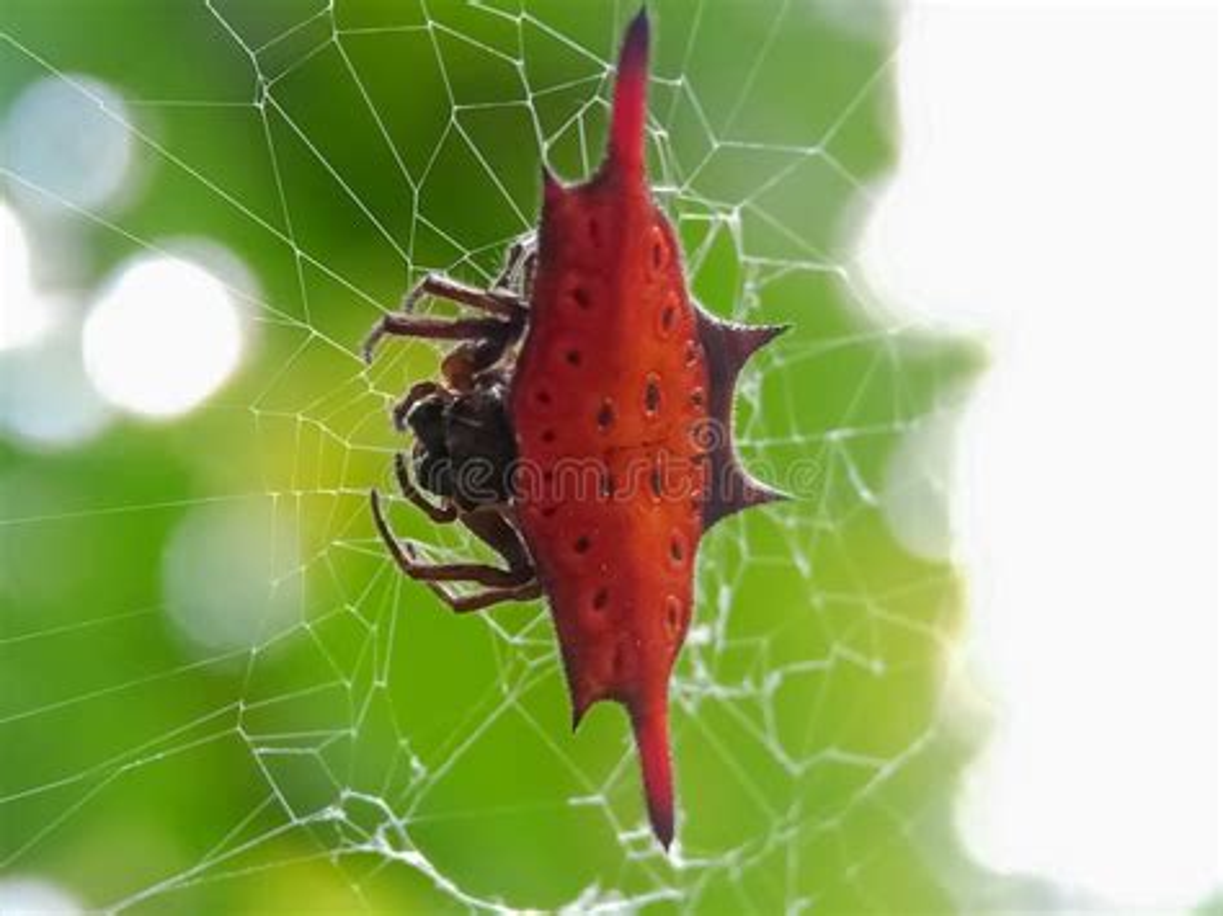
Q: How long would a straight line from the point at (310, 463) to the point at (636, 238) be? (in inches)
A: 0.7 in
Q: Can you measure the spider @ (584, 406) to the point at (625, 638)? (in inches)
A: 0.2 in
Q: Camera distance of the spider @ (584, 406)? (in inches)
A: 1.4 in
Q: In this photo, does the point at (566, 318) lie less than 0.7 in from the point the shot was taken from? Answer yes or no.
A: no
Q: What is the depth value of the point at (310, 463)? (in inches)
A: 1.9 in
